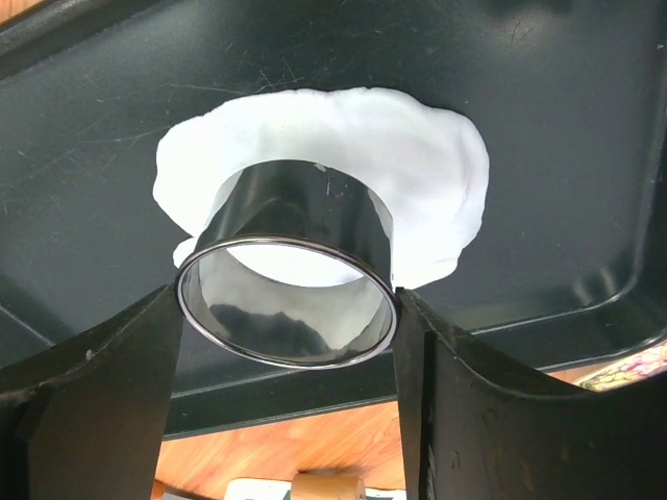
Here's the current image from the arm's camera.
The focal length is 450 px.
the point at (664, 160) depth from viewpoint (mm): 180
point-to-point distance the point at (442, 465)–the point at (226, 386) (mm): 216
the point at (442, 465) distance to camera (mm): 97
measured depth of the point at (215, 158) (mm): 169
